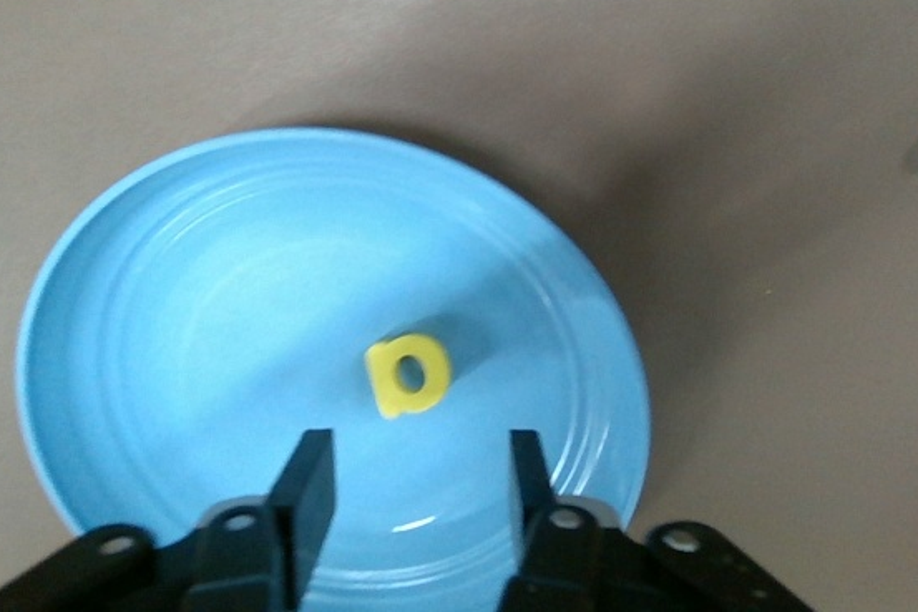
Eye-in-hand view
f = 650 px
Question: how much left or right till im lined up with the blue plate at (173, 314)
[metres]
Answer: Around 0.083 metres left.

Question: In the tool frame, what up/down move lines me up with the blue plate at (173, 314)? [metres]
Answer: Move 0.028 metres up.

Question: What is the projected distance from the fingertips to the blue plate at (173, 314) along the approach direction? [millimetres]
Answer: 47 millimetres ahead.

